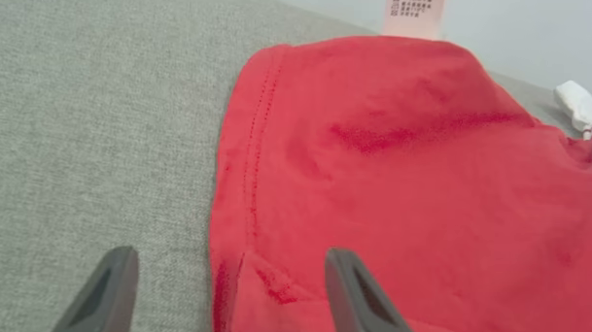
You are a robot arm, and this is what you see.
### What distance separates pixel [224, 6] from the camera? Reply in plain English.
About 11.5 inches.

### is pixel [590, 211] nearer to camera compared to pixel [580, 279]
Return a boolean.
False

### How far away from the viewer does pixel [70, 223] sit? Reply in plain English.
Looks like 5.4 inches.

### Okay, pixel [9, 316] versus pixel [197, 35]: which one's closer to the camera? Reply in plain English.
The closer one is pixel [9, 316].

### Depth estimate for pixel [45, 245], please. Reply in plain English.
It's about 5.0 inches away.

